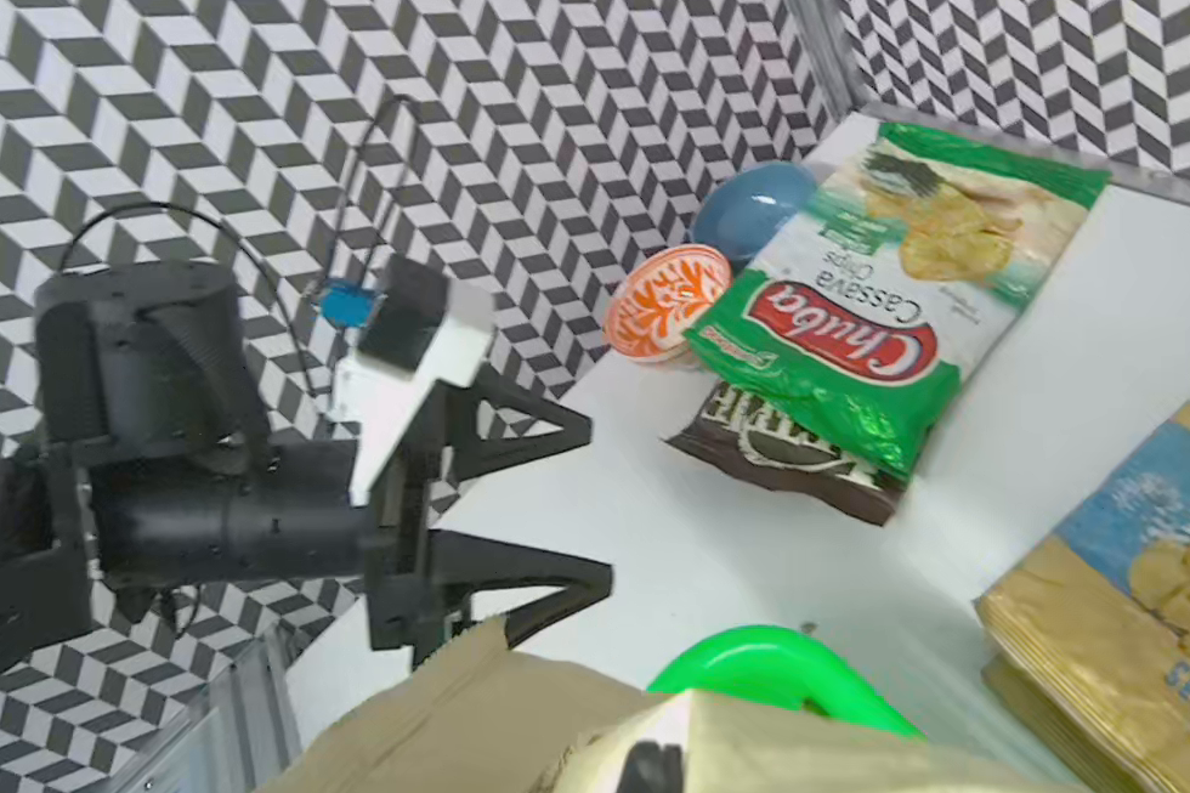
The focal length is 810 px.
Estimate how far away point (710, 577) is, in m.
0.536
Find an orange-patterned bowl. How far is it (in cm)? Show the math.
Pixel: (679, 281)
Endpoints: (627, 354), (702, 245)
Apparent span = √((702 − 627)² + (354 − 245)²) = 132 px
Real span ≈ 10.5 cm
Depth = focal length × real span ÷ apparent span = 810 × 10.5 ÷ 132 = 64.4 cm
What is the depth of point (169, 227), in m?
0.567
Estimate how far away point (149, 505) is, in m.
0.320
